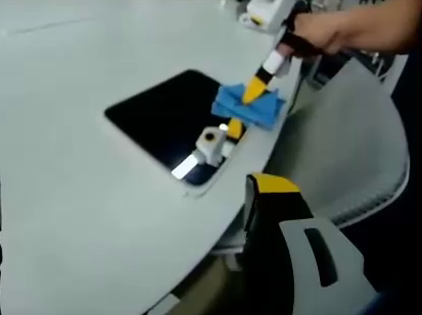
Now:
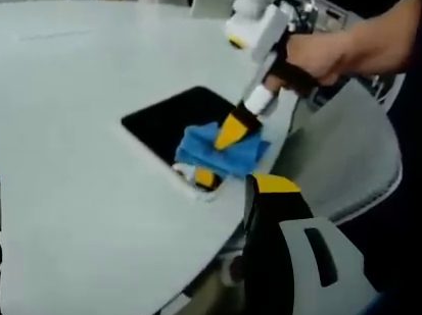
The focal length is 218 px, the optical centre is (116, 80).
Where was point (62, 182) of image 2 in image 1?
[49, 182]
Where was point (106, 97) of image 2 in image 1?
[94, 88]
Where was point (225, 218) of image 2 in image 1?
[220, 213]
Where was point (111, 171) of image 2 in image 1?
[99, 168]
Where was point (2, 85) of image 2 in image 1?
out of view
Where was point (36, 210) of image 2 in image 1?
[23, 212]
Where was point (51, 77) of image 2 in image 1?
[38, 72]
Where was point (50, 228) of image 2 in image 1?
[38, 230]
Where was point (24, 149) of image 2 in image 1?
[10, 149]
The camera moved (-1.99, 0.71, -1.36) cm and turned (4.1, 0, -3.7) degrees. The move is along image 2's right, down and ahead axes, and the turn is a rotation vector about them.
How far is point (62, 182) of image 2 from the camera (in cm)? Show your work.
In image 1: (49, 182)
Lens distortion: too large to triangulate
Estimated depth ~ 20.1 cm
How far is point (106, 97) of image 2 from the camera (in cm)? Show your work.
In image 1: (94, 88)
Lens distortion: small
Without the rotation = (94, 88) rotated by (-4.1, 0, 3.7) degrees = (93, 102)
Disparity in x = 93 - 106 = -13 px
Pixels from centre = 93 - 116 = -23 px
Depth = (focal length * move right - pixels from centre * move ahead) / disparity = (218 * (-1.99) - (-23) * (-1.36)) / (-13) = (-433.82 - 31.28) / (-13) = -465.1 / (-13) = 35.8 cm
